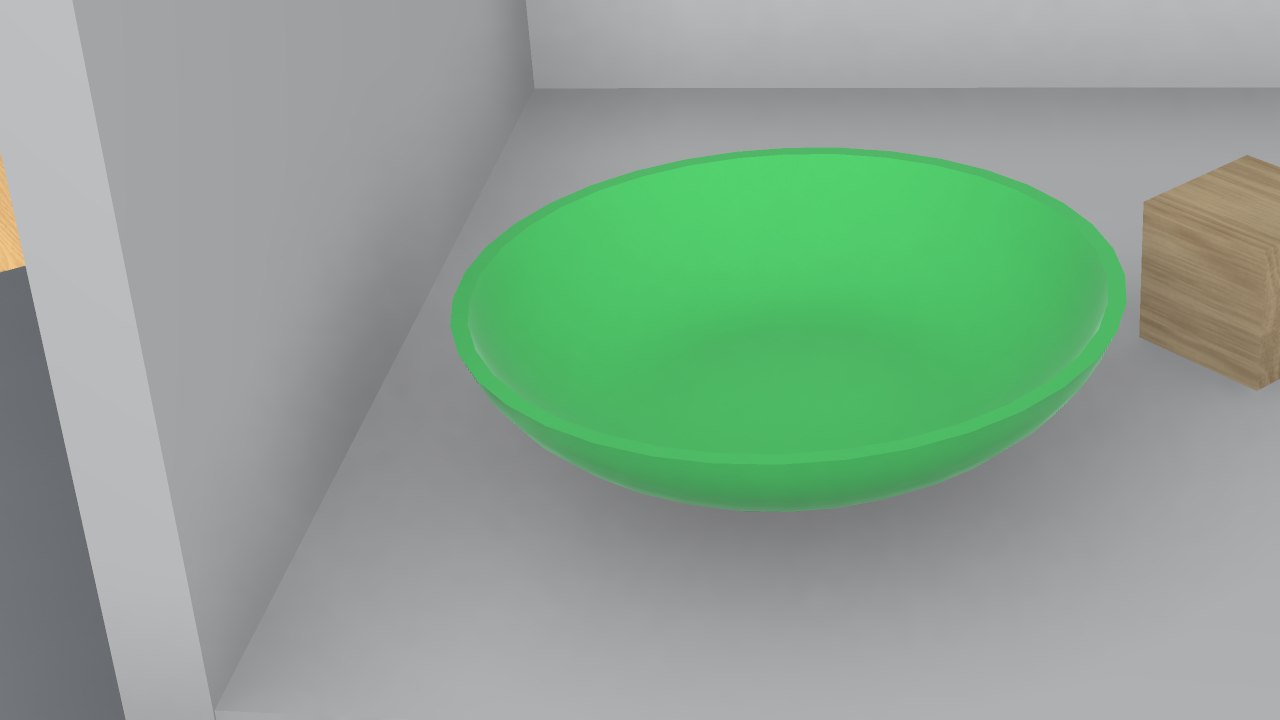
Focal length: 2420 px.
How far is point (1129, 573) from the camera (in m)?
0.377
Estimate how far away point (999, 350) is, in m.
0.427
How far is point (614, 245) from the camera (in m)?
0.453
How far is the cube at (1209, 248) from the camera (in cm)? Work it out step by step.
Real size ≈ 3.6 cm
Edge pixels: (1209, 172), (1209, 368)
Apparent size = 368 - 172 = 196 px
Depth = focal length * real size / apparent size = 2420 * 3.6 / 196 = 44.4 cm
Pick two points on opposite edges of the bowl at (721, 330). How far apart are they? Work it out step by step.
Real size ≈ 11.0 cm
Edge pixels: (451, 330), (1116, 330)
Apparent size = 1116 - 451 = 665 px
